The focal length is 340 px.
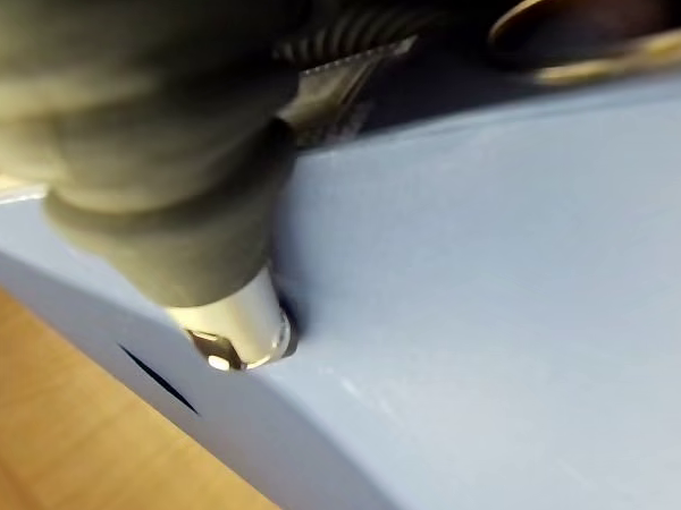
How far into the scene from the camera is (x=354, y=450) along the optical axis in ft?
0.419

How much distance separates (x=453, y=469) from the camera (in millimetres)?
116

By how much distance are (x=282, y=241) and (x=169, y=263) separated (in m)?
0.024

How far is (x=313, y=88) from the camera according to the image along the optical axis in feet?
0.242

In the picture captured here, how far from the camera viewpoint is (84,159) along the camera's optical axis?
0.167ft

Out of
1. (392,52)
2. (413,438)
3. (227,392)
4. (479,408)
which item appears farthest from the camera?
(227,392)

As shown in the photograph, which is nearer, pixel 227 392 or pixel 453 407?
pixel 453 407

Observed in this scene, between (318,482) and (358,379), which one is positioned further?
(318,482)

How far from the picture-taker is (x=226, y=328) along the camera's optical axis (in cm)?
8.0

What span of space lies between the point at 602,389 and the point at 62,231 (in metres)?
0.109

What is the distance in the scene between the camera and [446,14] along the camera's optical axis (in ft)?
0.209

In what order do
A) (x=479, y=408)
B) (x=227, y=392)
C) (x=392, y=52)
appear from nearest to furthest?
(x=392, y=52), (x=479, y=408), (x=227, y=392)

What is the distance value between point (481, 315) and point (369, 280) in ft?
0.074

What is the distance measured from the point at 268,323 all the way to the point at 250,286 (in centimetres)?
1.3

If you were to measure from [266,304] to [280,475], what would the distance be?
0.162 m

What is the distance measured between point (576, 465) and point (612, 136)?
0.287 feet

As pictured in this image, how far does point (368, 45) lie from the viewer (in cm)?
7.3

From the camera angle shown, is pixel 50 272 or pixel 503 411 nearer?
pixel 503 411

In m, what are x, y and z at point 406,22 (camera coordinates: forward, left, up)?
(0.067, -0.012, 0.044)

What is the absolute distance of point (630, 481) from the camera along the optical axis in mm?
88

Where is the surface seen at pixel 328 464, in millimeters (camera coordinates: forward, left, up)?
(149, 5, -92)

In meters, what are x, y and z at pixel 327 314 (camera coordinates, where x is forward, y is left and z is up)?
(0.085, 0.003, -0.015)

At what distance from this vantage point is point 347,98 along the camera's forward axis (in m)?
0.065
